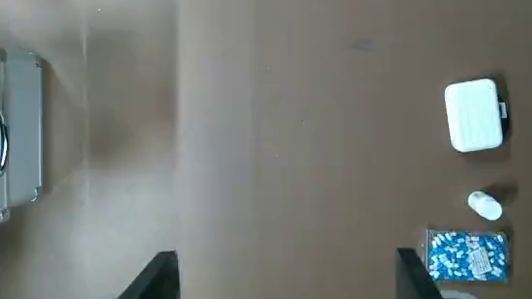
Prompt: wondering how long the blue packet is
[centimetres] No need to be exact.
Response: 13

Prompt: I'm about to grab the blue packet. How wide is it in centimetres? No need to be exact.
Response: 8

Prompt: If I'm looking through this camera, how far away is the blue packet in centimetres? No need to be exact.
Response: 62

